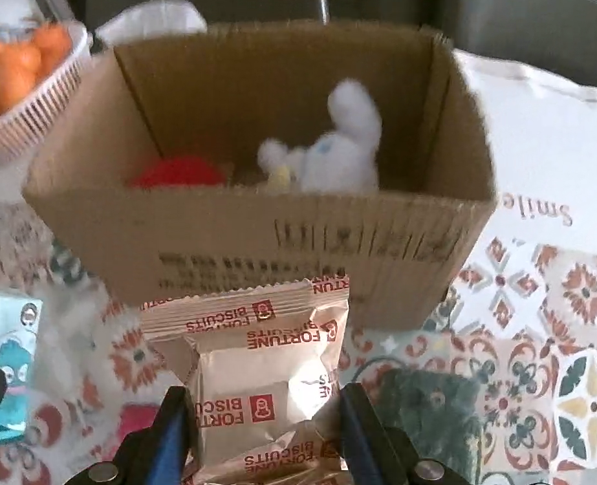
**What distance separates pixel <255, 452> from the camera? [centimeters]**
9.4 centimeters

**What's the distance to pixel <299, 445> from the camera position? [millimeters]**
97 millimeters

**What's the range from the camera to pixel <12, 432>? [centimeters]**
12.8 centimeters

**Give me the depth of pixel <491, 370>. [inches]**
10.3 inches

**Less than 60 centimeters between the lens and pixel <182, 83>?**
Yes

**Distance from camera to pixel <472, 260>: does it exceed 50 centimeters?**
No

